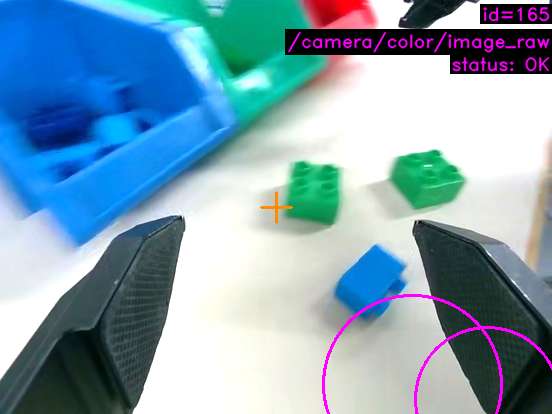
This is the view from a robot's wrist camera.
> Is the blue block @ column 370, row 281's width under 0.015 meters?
no
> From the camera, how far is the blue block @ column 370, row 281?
About 0.163 meters.
